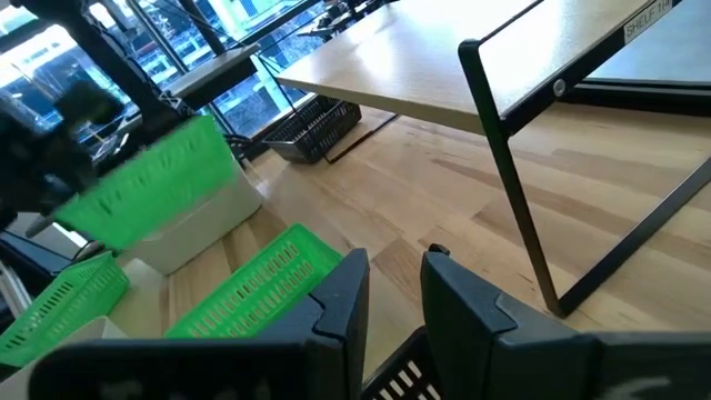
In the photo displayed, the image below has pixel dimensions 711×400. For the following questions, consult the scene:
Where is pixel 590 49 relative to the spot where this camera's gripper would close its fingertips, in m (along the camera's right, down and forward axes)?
(0.095, -0.088, 0.055)

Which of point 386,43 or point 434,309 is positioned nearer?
point 434,309

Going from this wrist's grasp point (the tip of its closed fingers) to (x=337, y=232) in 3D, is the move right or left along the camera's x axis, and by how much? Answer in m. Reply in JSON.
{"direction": "left", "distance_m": 0.038}

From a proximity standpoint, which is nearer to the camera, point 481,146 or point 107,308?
point 481,146

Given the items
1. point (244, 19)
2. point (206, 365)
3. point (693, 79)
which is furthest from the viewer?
point (244, 19)

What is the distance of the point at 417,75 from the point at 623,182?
0.190 m

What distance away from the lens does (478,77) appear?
0.144 meters

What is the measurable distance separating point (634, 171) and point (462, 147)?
175 mm

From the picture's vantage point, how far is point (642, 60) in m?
0.367

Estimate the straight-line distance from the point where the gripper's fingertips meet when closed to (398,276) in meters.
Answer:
0.217

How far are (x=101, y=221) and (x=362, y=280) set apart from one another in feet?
1.222

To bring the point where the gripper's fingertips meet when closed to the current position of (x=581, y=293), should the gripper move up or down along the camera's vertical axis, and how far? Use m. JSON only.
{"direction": "down", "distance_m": 0.041}

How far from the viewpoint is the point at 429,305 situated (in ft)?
0.306

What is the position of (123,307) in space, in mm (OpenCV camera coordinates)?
(-338, 150, 510)

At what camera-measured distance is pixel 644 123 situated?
0.322 meters

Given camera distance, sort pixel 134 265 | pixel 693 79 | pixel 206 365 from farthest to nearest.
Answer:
1. pixel 134 265
2. pixel 693 79
3. pixel 206 365

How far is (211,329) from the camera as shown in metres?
0.326

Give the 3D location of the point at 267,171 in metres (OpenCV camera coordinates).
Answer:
(-0.169, -0.054, 0.653)

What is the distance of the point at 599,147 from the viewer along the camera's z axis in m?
0.326

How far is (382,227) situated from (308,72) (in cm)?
19.1

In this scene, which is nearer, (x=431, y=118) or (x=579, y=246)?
(x=431, y=118)

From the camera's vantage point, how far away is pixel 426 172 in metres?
0.421

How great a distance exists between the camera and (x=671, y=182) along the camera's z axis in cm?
26.5

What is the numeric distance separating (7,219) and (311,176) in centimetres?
34.5

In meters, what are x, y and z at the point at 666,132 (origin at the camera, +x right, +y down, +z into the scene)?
(0.259, -0.058, 0.304)

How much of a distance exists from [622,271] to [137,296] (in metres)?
0.573

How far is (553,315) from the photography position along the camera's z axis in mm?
232
